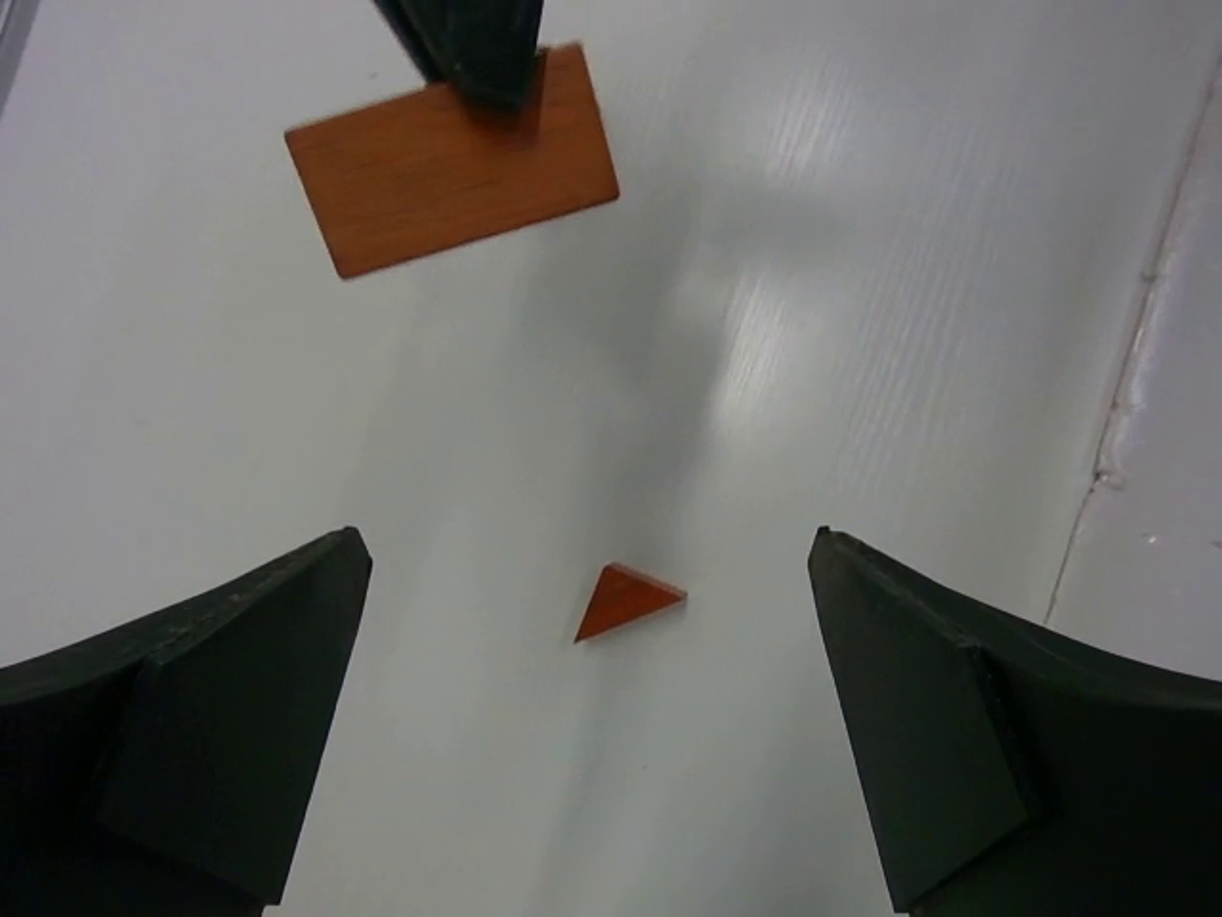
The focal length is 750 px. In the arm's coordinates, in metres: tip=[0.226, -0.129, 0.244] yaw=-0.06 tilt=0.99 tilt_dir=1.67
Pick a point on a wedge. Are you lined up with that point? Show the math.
Wedge: at (627, 600)
Spot straight below the gripper: (712, 541)
Gap right in the picture: about -0.039 m
Gap up in the picture: about -0.028 m
Picture right, in the arm's axes = (cos(yaw), sin(yaw)) = (cos(-0.06), sin(-0.06)) = (0.998, -0.060)
Picture up, in the arm's axes = (-sin(yaw), cos(yaw)) = (0.060, 0.998)
Move = gap right * picture right + gap up * picture up = -0.039 * (0.998, -0.060) + (-0.028) * (0.060, 0.998) = (-0.041, -0.026) m
Goal = tip + move = (0.226, -0.129) + (-0.041, -0.026) = (0.185, -0.155) m
Length of the move = sqrt((-0.041)^2 + (-0.026)^2) = 0.049 m
Lined up (within 0.02 m)? 0.049 >= 0.02, so no
